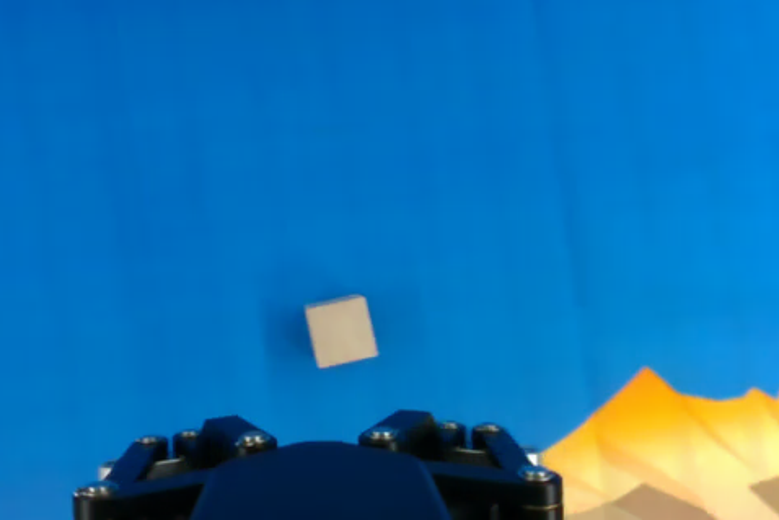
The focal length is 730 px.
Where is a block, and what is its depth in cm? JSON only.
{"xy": [336, 317], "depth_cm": 38.1}
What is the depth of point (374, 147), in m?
0.399
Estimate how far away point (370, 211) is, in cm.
39.8
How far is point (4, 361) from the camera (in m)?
0.388
